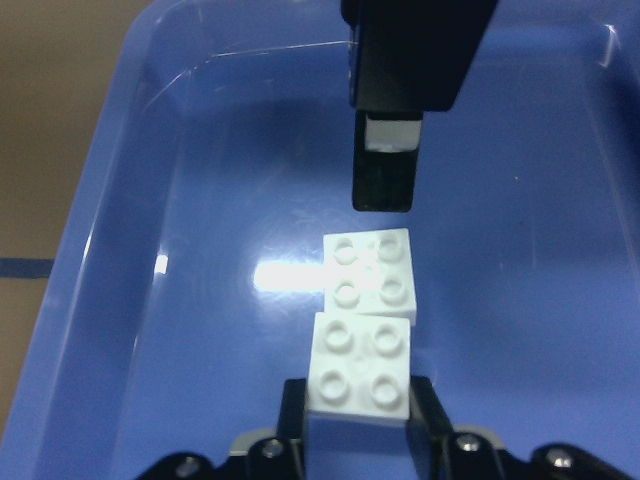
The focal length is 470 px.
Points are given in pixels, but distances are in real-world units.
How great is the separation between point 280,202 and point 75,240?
0.09m

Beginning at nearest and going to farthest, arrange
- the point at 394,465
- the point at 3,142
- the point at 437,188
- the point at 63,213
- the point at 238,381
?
the point at 394,465 < the point at 238,381 < the point at 437,188 < the point at 63,213 < the point at 3,142

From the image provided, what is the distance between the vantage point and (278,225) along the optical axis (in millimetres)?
206

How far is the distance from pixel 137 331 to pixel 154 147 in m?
0.09

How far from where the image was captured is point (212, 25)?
0.813 feet

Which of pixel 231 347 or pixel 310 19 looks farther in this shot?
pixel 310 19

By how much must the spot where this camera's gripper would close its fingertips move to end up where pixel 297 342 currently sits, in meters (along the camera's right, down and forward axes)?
(-0.021, -0.018, 0.020)

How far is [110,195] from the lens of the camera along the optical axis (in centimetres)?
19.2

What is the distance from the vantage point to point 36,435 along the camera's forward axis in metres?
0.15

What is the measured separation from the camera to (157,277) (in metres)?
0.20

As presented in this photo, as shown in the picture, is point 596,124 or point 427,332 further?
point 596,124

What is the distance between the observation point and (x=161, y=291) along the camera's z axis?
199mm

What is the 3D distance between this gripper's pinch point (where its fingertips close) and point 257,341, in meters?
0.05

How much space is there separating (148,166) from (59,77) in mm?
115

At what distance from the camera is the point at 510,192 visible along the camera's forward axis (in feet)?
0.65

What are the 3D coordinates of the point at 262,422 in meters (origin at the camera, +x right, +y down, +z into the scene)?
(-0.022, 0.066, 0.169)

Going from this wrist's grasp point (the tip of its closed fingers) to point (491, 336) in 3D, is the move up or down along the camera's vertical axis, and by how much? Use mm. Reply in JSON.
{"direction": "up", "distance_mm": 22}

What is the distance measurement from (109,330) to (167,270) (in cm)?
3.5

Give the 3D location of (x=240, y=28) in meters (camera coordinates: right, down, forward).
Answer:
(-0.044, -0.113, 0.248)

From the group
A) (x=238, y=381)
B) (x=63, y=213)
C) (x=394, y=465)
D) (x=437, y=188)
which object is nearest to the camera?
(x=394, y=465)

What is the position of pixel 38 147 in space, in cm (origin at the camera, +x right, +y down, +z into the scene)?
(-15.4, -5.0, 25.1)

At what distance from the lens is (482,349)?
0.556ft

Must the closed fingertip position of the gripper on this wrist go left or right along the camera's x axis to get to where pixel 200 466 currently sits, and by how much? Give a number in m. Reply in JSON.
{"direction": "left", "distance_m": 0.040}

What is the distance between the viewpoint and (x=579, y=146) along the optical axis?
0.662 ft

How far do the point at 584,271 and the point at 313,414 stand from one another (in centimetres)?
11.5

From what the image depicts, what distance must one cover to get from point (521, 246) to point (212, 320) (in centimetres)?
12.8

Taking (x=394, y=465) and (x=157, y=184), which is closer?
(x=394, y=465)
